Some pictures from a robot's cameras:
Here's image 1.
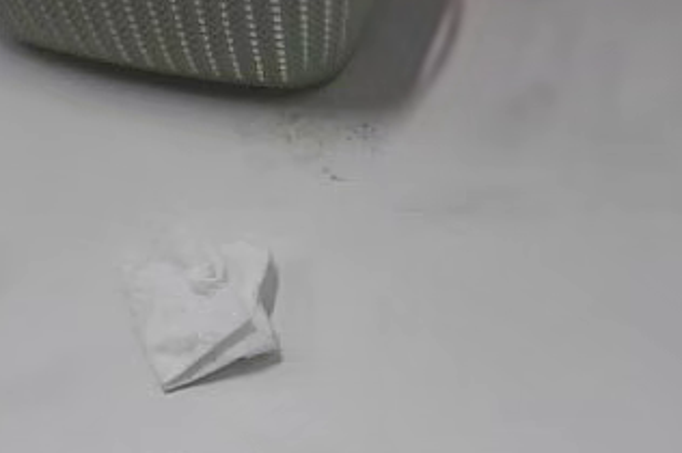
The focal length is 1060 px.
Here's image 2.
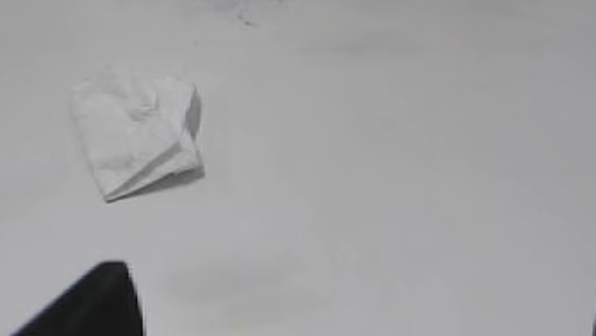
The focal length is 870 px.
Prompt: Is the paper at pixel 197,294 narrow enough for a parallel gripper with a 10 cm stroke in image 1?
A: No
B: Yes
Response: B: Yes

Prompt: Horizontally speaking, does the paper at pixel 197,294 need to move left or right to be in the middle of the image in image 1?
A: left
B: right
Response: B: right

